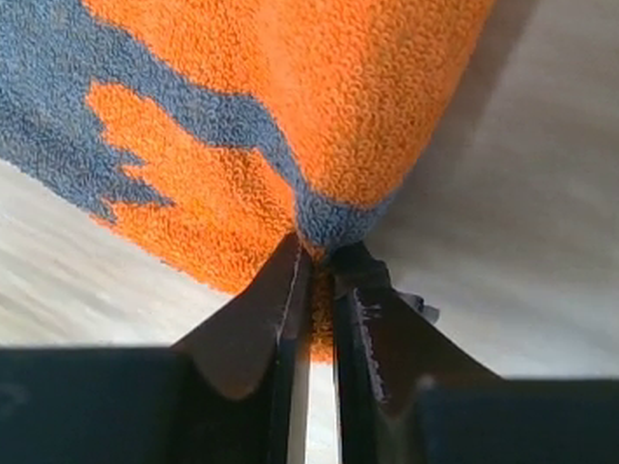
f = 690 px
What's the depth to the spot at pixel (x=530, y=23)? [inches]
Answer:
Approx. 4.3 in
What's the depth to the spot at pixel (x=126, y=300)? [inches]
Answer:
Approx. 8.2 in
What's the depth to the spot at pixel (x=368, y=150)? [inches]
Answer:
Approx. 4.6 in
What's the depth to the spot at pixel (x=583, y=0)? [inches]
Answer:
Approx. 4.0 in
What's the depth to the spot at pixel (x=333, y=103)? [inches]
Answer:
Approx. 4.5 in
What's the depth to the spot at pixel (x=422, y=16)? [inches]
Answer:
Approx. 4.0 in
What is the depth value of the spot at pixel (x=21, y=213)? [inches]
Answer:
Approx. 8.5 in
